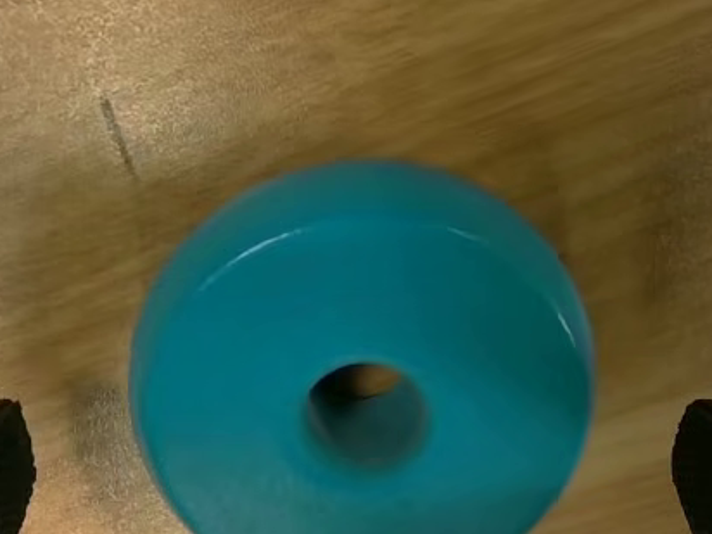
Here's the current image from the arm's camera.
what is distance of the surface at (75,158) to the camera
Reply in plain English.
That's 9.2 centimetres.
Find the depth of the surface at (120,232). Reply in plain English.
Estimated at 9.7 centimetres.
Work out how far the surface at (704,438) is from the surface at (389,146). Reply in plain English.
It's about 5.3 centimetres.
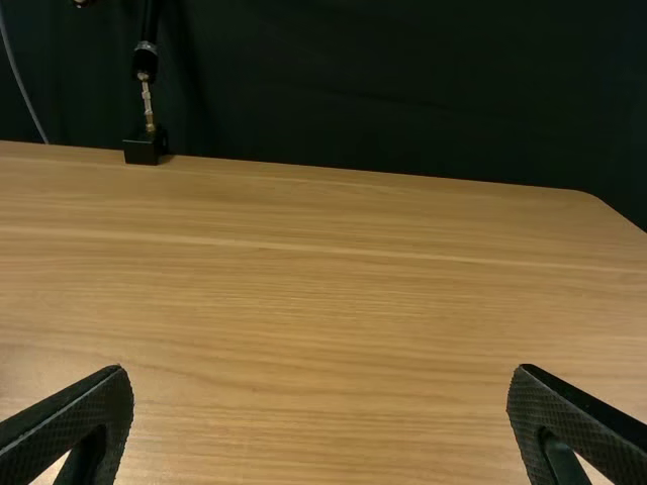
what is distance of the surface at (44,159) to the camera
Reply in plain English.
That's 55.1 centimetres.
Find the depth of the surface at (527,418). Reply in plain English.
Estimated at 8.6 centimetres.
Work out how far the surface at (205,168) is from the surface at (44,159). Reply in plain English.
It's about 22.5 centimetres.
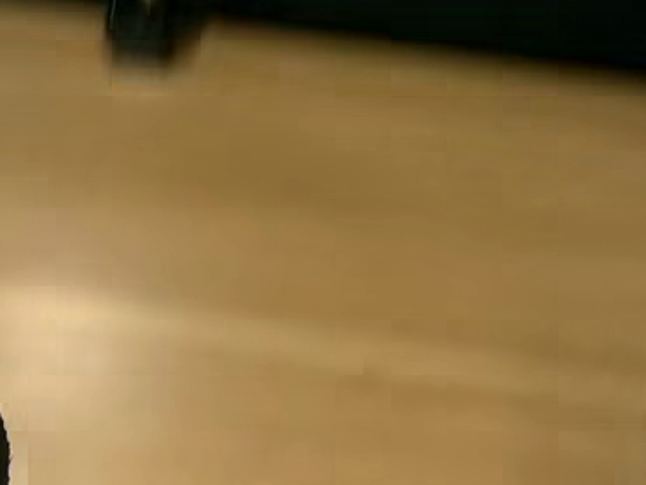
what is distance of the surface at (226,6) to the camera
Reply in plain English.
That's 58.8 centimetres.
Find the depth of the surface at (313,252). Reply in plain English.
Estimated at 41.9 centimetres.
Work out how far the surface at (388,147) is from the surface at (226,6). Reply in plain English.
It's about 23.6 centimetres.
